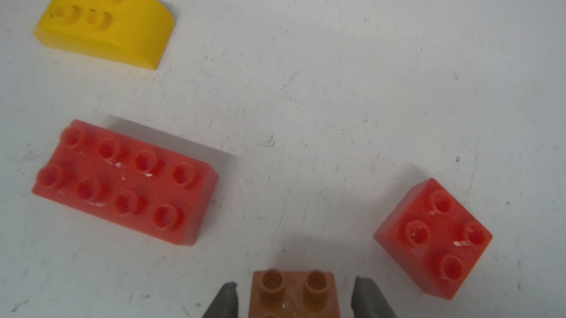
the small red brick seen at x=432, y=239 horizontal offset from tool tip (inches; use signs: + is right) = 2.2
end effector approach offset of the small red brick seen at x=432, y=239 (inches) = 0.8
